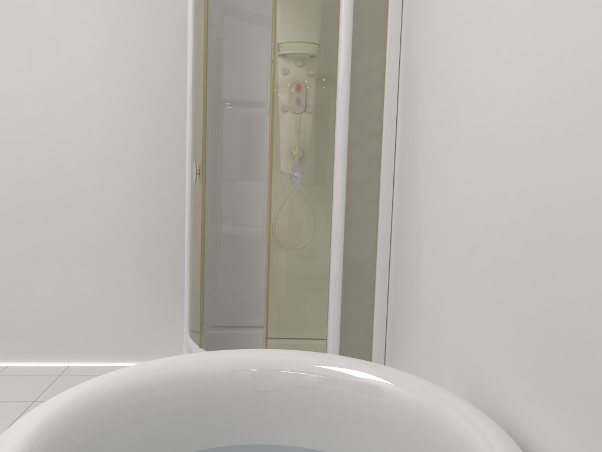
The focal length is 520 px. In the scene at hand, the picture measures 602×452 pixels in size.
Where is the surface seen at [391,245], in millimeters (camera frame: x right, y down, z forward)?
(375, 81, 2154)

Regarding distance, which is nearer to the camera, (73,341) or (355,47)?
(355,47)

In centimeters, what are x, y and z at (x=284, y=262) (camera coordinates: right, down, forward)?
(-7, 15, 212)

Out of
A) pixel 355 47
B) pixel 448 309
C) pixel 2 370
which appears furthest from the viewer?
pixel 2 370

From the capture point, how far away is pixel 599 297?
0.85 metres

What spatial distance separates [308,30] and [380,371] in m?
1.36

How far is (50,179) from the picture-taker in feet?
9.41

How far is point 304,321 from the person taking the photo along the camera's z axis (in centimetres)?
214

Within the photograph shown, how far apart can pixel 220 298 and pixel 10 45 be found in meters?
1.77

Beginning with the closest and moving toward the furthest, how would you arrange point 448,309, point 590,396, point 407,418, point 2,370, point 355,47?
1. point 590,396
2. point 407,418
3. point 448,309
4. point 355,47
5. point 2,370

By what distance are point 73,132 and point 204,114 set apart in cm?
97

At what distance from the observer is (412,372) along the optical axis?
6.00ft

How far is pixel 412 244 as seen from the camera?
73.4 inches

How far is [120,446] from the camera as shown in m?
1.15

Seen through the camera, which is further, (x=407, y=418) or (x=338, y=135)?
(x=338, y=135)

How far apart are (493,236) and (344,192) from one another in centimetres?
91

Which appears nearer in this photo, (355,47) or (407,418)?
(407,418)

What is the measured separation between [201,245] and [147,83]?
1.06m

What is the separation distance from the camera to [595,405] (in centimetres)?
85

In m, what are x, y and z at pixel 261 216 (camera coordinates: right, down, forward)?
(-0.23, -0.05, 2.96)

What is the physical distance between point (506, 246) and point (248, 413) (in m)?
0.75

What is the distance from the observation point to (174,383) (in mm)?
1262

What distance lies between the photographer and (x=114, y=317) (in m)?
2.97
